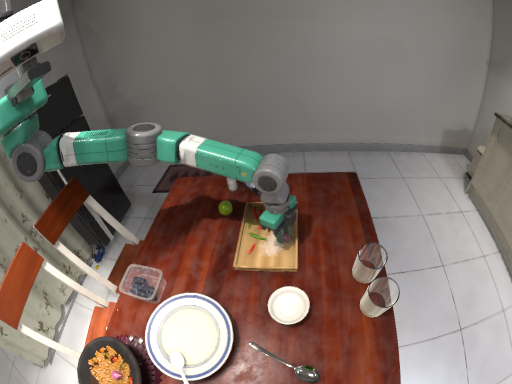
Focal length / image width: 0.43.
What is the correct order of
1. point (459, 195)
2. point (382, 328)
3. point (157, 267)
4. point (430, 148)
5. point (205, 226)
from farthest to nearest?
point (430, 148) > point (459, 195) > point (205, 226) > point (157, 267) > point (382, 328)

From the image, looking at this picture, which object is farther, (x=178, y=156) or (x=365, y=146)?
(x=365, y=146)

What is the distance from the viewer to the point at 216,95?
2.059 metres

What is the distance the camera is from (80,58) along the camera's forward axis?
165.1cm

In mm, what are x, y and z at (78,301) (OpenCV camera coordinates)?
(-1480, 913, 1257)

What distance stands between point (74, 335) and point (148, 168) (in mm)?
2117

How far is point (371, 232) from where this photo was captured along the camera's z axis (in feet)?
2.065

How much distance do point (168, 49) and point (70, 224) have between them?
1.851m

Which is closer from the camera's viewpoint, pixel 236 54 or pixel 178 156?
pixel 178 156

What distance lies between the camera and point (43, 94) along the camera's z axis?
33.8cm

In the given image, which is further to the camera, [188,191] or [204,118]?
[204,118]

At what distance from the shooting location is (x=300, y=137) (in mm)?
2282

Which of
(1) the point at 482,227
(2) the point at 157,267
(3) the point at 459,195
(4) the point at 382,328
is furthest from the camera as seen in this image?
(3) the point at 459,195

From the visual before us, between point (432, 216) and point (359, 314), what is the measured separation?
159.8 centimetres

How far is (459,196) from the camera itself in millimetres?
1531

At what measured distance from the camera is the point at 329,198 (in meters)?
0.769

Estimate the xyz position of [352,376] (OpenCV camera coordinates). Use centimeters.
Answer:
(21.7, 41.4, 33.9)

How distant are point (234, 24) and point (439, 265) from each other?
2.547 meters

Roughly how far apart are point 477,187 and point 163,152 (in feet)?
8.110

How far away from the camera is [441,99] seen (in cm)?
165.3

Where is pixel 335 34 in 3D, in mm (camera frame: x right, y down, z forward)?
(700, -1387, 1511)

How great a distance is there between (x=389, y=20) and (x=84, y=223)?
318.5 centimetres

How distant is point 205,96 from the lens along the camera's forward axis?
2.075m
